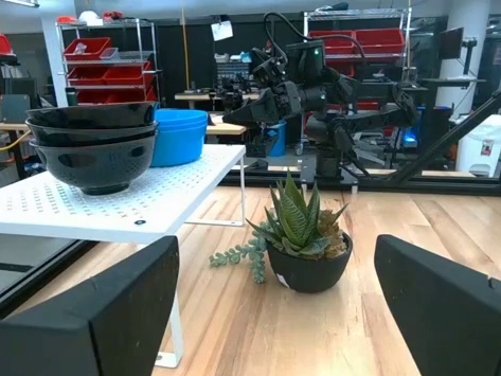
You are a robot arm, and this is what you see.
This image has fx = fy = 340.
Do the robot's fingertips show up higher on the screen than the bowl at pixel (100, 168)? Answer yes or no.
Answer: No.
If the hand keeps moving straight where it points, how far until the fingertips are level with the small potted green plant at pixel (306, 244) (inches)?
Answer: 9.5 inches forward.
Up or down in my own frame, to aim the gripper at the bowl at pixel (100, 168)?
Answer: Shift down.
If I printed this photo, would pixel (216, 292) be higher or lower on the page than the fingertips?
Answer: In the photo, pixel (216, 292) appears lower than the fingertips.
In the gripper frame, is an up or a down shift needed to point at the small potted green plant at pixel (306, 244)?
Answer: It's down.
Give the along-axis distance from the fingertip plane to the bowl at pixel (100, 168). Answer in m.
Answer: Approximately 0.198 metres.
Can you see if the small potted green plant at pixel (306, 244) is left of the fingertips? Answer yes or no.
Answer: no
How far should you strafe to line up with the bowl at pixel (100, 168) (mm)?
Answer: 145 millimetres left or so.
